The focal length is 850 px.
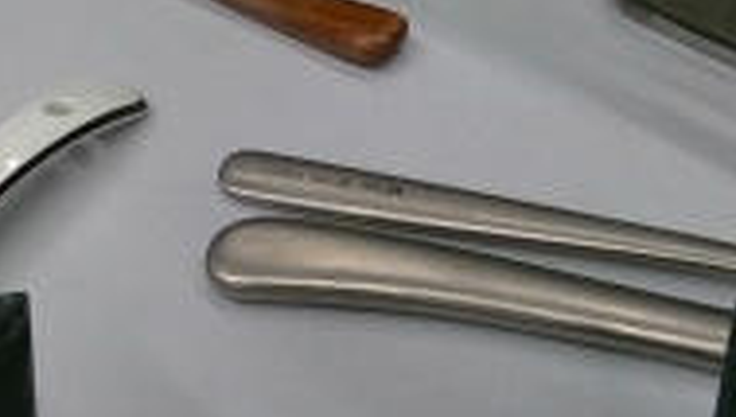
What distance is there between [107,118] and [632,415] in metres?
0.117

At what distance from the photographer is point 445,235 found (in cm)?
16.4

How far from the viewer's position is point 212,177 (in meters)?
0.174

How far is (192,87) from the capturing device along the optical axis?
0.633 ft

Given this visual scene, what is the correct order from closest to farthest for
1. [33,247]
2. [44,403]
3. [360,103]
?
[44,403] < [33,247] < [360,103]

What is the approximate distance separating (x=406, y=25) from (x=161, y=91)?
58mm

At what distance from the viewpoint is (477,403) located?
141 millimetres

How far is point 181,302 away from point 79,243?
2.6 centimetres

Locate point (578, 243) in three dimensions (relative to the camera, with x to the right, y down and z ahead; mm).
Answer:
(38, 7, 161)

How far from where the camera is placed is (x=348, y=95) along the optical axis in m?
0.192

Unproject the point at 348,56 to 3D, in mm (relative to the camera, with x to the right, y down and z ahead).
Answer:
(-5, -34, 198)

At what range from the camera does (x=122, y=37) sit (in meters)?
0.205

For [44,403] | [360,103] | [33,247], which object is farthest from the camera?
[360,103]

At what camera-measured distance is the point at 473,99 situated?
19.2cm

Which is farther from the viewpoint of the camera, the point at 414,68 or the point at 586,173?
the point at 414,68

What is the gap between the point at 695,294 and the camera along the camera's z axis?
6.17 inches

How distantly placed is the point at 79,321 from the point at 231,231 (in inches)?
1.28

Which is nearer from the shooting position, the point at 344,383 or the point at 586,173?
the point at 344,383

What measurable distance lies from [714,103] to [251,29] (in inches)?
4.18

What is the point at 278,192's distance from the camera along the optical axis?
16.8 centimetres

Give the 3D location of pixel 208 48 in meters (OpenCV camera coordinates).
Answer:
(-0.039, -0.038, 0.202)

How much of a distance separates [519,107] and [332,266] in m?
0.062

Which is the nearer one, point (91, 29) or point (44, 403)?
point (44, 403)
